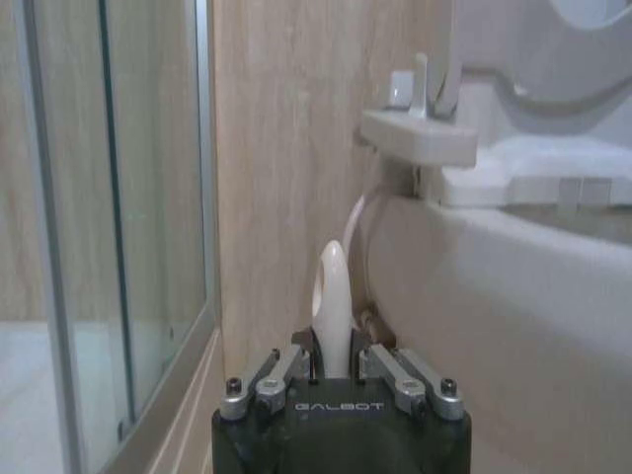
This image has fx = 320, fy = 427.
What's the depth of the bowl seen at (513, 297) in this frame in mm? 291
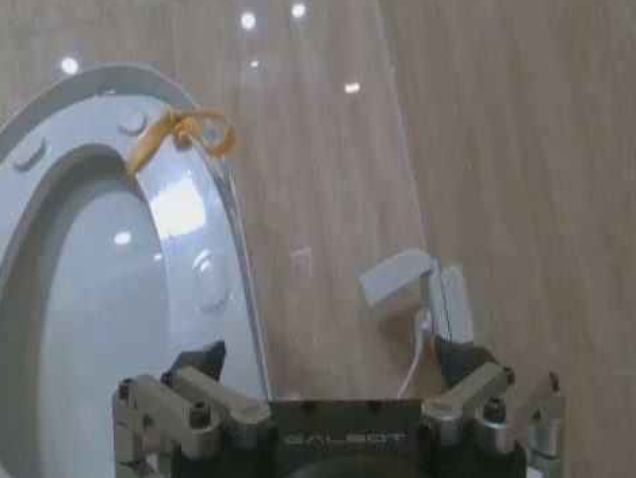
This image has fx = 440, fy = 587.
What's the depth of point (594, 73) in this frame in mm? 310
